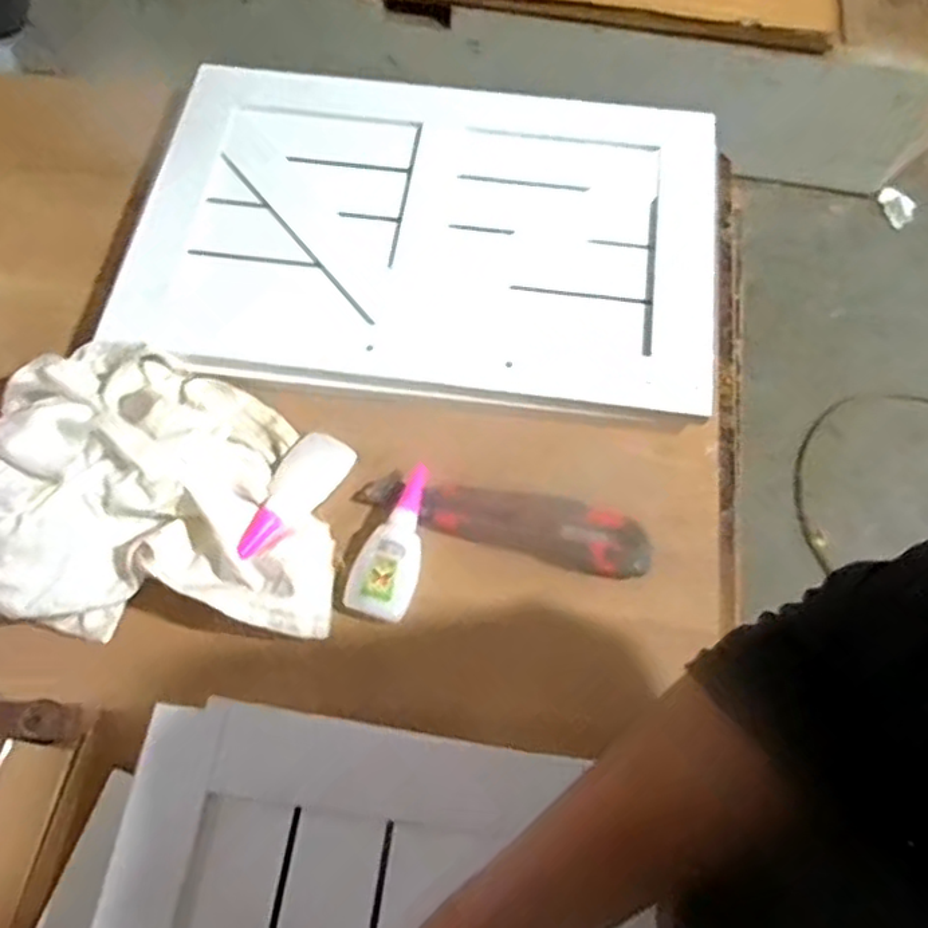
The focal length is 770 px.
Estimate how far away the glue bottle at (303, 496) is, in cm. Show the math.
Edge pixels: (339, 440), (239, 558)
Real size across the view ≈ 10.1 cm
Size in the image = √((339 - 239)² + (558 - 440)²) = 155 px
Depth = focal length × real size / size in the image = 770 × 10.1 / 155 = 50.2 cm
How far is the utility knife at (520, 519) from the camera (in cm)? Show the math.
Edge pixels: (369, 483), (652, 564)
Real size across the view ≈ 19.1 cm
Size in the image = √((652 - 369)² + (564 - 483)²) = 294 px
Depth = focal length × real size / size in the image = 770 × 19.1 / 294 = 50.0 cm
